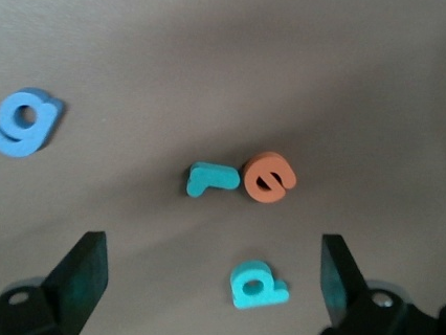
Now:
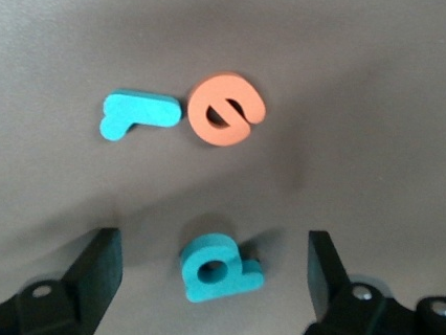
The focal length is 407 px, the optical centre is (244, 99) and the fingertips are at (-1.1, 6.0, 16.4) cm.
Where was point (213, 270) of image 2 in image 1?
[253, 286]
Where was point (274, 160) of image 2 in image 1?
[301, 213]
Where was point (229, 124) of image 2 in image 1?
[271, 188]
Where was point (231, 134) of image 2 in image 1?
[272, 195]
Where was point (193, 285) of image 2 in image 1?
[238, 296]
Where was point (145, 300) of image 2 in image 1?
[204, 306]
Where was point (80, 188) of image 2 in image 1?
[169, 227]
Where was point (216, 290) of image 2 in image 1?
[254, 300]
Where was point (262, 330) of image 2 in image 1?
[286, 332]
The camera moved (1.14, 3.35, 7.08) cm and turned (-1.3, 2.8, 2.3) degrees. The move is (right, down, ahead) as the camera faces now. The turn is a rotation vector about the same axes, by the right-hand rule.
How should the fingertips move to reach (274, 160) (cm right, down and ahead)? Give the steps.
Match in image 1: (301, 213)
Lens distortion: small
Corrected for the turn = (301, 213) rotated by (1.3, -2.8, -2.3) degrees = (285, 201)
Disparity in y = 201 - 160 = 41 px
Pixels from centre = 201 - 99 = 102 px
Depth = (focal length * move down - pixels from centre * move ahead) / disparity = (407 * 3.35 - 102 * 7.08) / 41 = (1363.45 - 722.16) / 41 = 641.29 / 41 = 15.6 cm
Right of the camera = (x - centre x) * depth / focal length = (274 - 244) * 15.6 / 407 = 1.1 cm
Down from the camera = (y - centre y) * depth / focal length = (160 - 99) * 15.6 / 407 = 2.3 cm
Offset = (right, down, depth) - fingertips = (1.1, 2.3, 15.6) - (-1.1, 6.0, 16.4) = (2.2, -3.7, -0.8) cm
Between the fingers? no
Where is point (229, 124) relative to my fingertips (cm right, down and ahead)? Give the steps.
Match in image 1: (271, 188)
Lens distortion: small
Corrected for the turn = (271, 188) rotated by (1.3, -2.8, -2.3) degrees = (254, 177)
Disparity in y = 177 - 124 = 53 px
Pixels from centre = 177 - 99 = 78 px
Depth = (focal length * move down - pixels from centre * move ahead) / disparity = (407 * 3.35 - 78 * 7.08) / 53 = (1363.45 - 552.24) / 53 = 811.21 / 53 = 15.3 cm
Right of the camera = (x - centre x) * depth / focal length = (229 - 244) * 15.3 / 407 = -0.6 cm
Down from the camera = (y - centre y) * depth / focal length = (124 - 99) * 15.3 / 407 = 0.9 cm
Offset = (right, down, depth) - fingertips = (-0.6, 0.9, 15.3) - (-1.1, 6.0, 16.4) = (0.5, -5.1, -1.1) cm
Between the fingers? no
